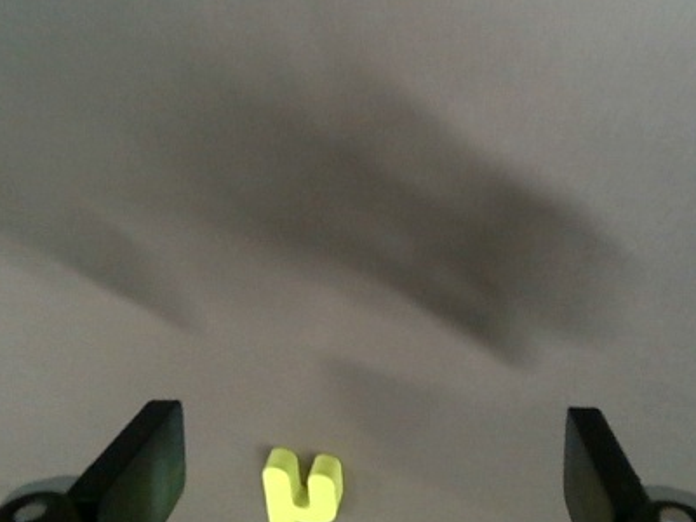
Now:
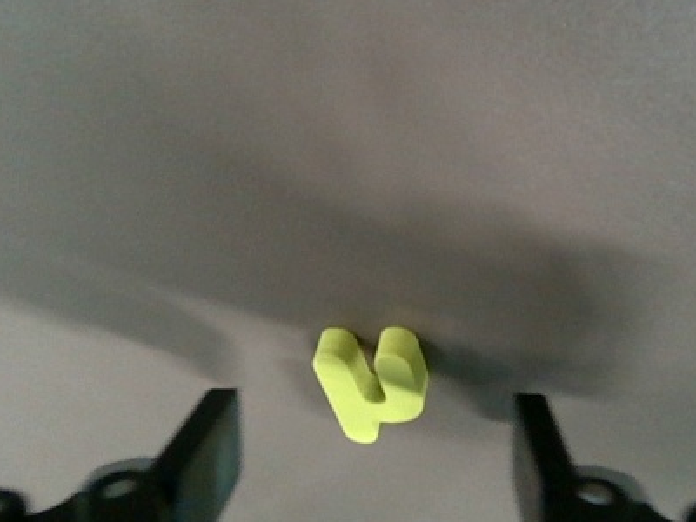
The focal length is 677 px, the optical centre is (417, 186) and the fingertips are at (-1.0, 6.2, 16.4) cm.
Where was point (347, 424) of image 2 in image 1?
[274, 521]
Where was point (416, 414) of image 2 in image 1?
[330, 520]
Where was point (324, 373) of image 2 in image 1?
[267, 478]
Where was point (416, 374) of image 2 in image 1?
[337, 490]
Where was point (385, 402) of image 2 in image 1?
[308, 508]
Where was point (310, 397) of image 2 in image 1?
[249, 493]
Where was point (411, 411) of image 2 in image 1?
[327, 516]
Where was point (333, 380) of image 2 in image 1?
[272, 485]
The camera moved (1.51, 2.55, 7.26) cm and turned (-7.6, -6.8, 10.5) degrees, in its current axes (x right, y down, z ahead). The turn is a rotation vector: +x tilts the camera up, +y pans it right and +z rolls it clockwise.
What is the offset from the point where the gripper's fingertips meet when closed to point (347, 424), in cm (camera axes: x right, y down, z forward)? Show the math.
Same point in image 1: (274, 521)
Lens distortion: small
With the camera's turn undone = (274, 521) rotated by (7.6, 6.8, -10.5) degrees = (412, 424)
Parallax in x = 412 - 347 = 65 px
Pixels from centre = 412 - 417 = -5 px
Depth = (focal length · move right - pixels from centre · move ahead) / parallax = (677 · 1.51 - (-5) · 7.26) / 65 = (1022.27 - (-36.3)) / 65 = 1058.57 / 65 = 16.3 cm
Right of the camera = (x - centre x) · depth / focal length = (347 - 417) · 16.3 / 677 = -1.7 cm
Down from the camera = (y - centre y) · depth / focal length = (424 - 186) · 16.3 / 677 = 5.7 cm
Offset = (right, down, depth) - fingertips = (-1.7, 5.7, 16.3) - (-1.0, 6.2, 16.4) = (-0.7, -0.5, -0.1) cm
Between the fingers? yes
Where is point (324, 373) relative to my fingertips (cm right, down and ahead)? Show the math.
Same point in image 1: (267, 478)
Lens distortion: small
With the camera's turn undone = (267, 478) rotated by (7.6, 6.8, -10.5) degrees = (398, 387)
Parallax in x = 398 - 324 = 74 px
Pixels from centre = 398 - 417 = -19 px
Depth = (focal length · move right - pixels from centre · move ahead) / parallax = (677 · 1.51 - (-19) · 7.26) / 74 = (1022.27 - (-137.94)) / 74 = 1160.21 / 74 = 15.7 cm
Right of the camera = (x - centre x) · depth / focal length = (324 - 417) · 15.7 / 677 = -2.2 cm
Down from the camera = (y - centre y) · depth / focal length = (373 - 186) · 15.7 / 677 = 4.3 cm
Offset = (right, down, depth) - fingertips = (-2.2, 4.3, 15.7) - (-1.0, 6.2, 16.4) = (-1.2, -1.9, -0.7) cm
Between the fingers? no
